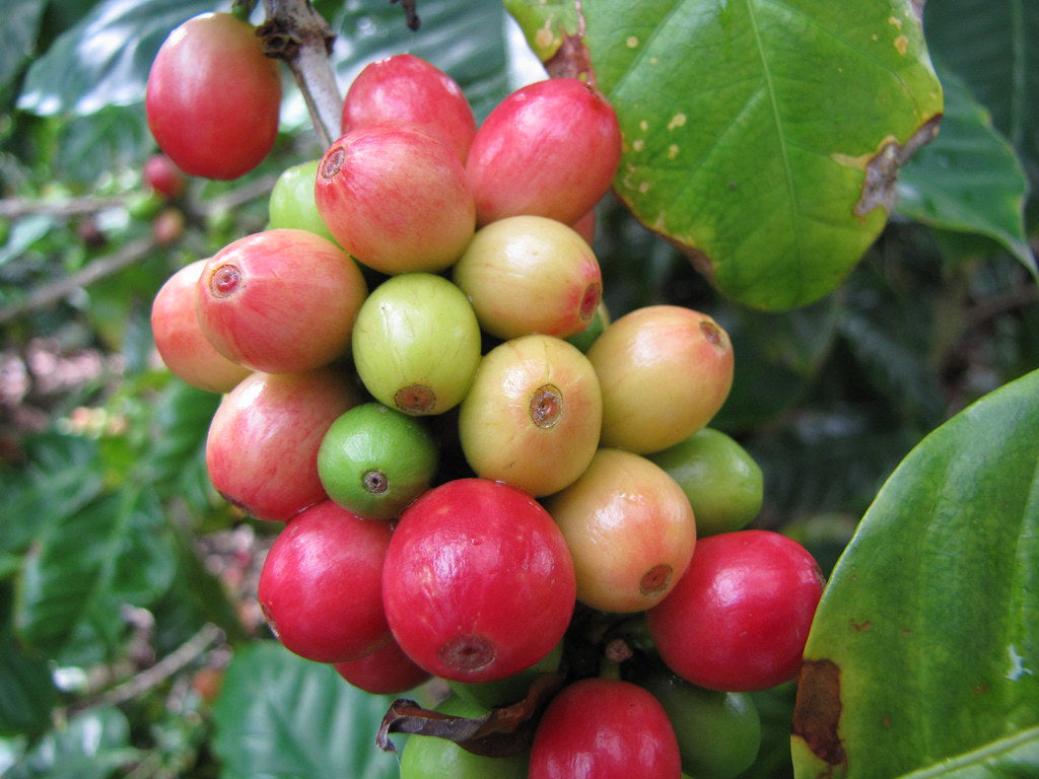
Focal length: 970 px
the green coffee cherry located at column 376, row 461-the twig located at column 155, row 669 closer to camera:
green coffee cherry
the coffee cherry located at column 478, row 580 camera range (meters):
0.073
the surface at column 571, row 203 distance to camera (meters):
0.087
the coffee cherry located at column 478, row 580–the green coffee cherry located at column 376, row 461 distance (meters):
0.013
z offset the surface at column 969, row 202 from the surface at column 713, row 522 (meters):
0.024
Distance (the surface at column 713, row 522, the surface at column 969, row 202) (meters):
0.054
